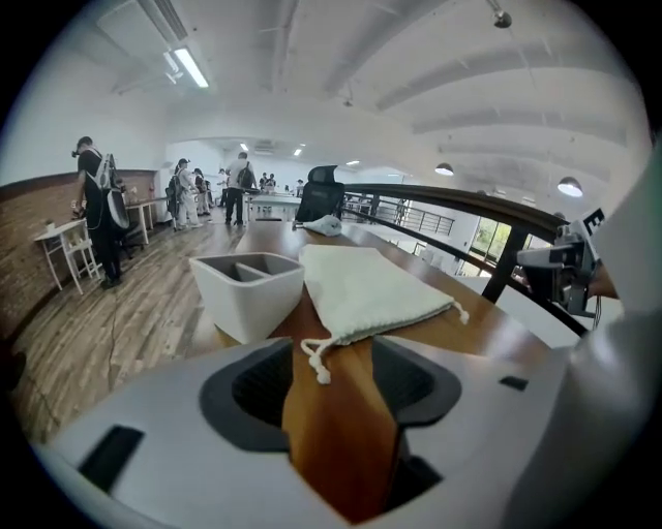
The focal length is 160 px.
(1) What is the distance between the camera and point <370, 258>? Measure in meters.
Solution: Roughly 0.401 meters.
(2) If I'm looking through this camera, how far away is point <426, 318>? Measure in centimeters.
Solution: I'd say 22.7 centimeters.
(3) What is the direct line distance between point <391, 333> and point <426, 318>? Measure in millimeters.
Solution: roughly 83 millimeters
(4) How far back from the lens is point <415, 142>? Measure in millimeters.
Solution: Estimated at 3715 millimeters.
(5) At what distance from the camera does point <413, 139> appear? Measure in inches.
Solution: 144.6 inches.
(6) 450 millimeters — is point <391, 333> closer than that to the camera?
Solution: Yes.
